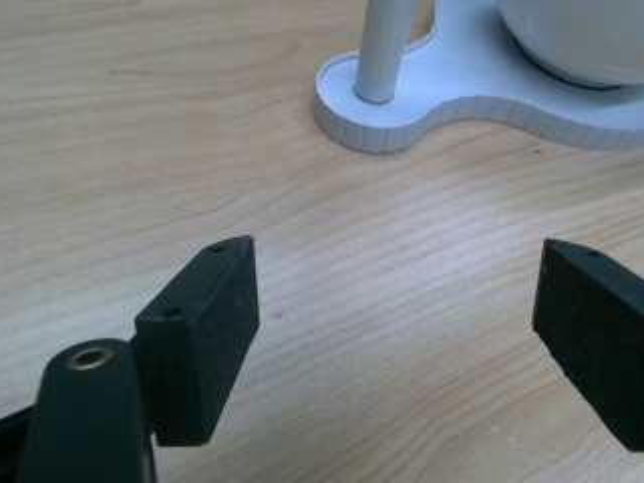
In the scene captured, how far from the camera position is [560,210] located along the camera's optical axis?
20.2 cm

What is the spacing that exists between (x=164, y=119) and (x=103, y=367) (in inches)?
6.57

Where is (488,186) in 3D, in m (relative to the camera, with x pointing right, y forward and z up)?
(0.080, 0.206, 0.027)

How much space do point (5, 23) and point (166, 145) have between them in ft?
0.39

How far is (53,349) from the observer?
0.489 ft

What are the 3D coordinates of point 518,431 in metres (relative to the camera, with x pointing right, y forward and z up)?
(0.068, 0.146, -0.066)

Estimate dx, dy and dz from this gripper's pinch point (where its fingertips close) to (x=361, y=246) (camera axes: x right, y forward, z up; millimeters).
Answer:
(-2, 69, 5)

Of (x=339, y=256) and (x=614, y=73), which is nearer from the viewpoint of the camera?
(x=339, y=256)

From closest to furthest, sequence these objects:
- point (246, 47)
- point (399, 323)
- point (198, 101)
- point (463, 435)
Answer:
1. point (463, 435)
2. point (399, 323)
3. point (198, 101)
4. point (246, 47)

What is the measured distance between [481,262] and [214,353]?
0.14 metres

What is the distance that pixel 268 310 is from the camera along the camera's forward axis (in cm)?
16.3

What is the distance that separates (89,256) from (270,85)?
0.398 ft

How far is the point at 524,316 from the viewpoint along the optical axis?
0.17 meters

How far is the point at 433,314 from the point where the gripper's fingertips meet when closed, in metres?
0.06

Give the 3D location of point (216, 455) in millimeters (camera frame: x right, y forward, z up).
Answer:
(-32, 136, -66)

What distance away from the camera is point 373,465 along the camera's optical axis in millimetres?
137

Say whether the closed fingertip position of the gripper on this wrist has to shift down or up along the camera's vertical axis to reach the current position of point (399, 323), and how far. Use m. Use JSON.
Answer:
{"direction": "down", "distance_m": 0.023}

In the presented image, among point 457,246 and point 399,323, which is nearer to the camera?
point 399,323

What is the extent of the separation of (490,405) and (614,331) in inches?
3.52

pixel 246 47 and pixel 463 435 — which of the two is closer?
pixel 463 435

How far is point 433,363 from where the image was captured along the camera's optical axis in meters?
0.16

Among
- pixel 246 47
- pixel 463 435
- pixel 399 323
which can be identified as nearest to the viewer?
pixel 463 435

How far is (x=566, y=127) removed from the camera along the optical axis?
0.22 m

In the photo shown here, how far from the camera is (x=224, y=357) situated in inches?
3.26

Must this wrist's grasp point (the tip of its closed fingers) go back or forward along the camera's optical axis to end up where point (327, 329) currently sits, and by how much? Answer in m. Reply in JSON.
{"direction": "forward", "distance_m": 0.048}

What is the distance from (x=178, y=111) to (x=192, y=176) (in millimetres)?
41

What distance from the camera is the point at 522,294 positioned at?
0.575 feet
